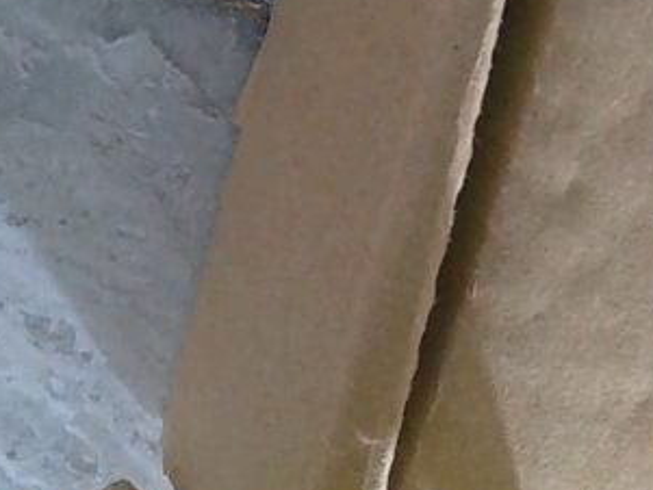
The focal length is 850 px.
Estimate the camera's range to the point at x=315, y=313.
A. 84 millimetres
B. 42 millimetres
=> A
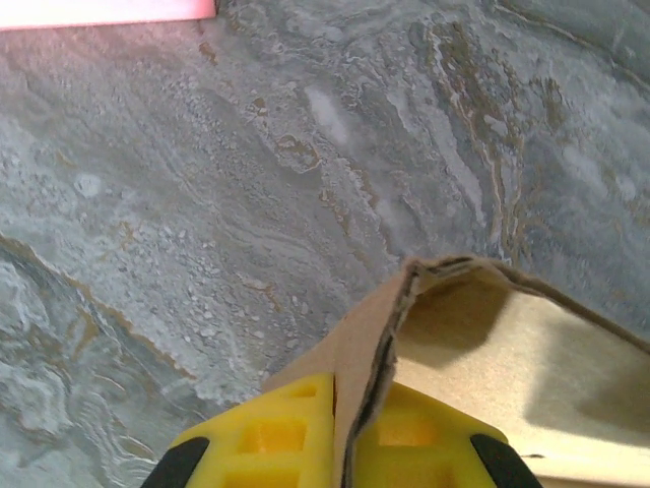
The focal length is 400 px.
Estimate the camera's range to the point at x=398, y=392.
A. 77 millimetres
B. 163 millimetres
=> A
